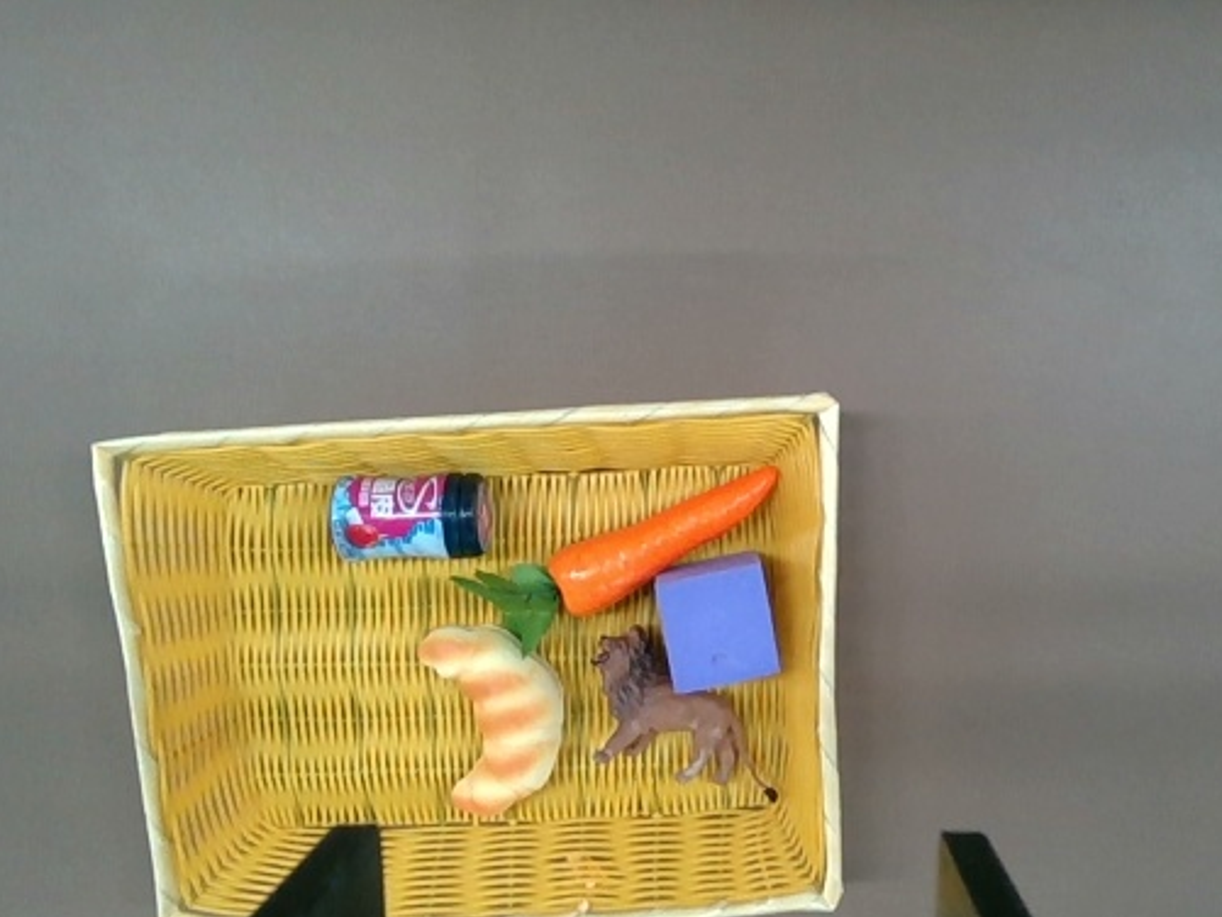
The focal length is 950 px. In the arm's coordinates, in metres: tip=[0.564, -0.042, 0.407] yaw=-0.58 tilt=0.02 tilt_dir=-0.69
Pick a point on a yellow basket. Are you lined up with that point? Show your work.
Yellow basket: pixel (459, 423)
Where the gripper would land: (693, 536)
Gap right in the picture ≈ -0.118 m
Gap up in the picture ≈ 0.067 m
Picture right, in the arm's axes = (cos(yaw), sin(yaw)) = (cos(-0.58), sin(-0.58)) = (0.836, -0.548)
Picture up, in the arm's axes = (-sin(yaw), cos(yaw)) = (0.548, 0.836)
Move = gap right × picture right + gap up × picture up = -0.118 × (0.836, -0.548) + 0.067 × (0.548, 0.836) = (-0.062, 0.121) m
Goal = tip + move = (0.564, -0.042) + (-0.062, 0.121) = (0.502, 0.079) m
Distance to move = √((-0.062)² + 0.121²) = 0.136 m
Lined up (within 0.02 m)? 0.136 ≥ 0.02, so no
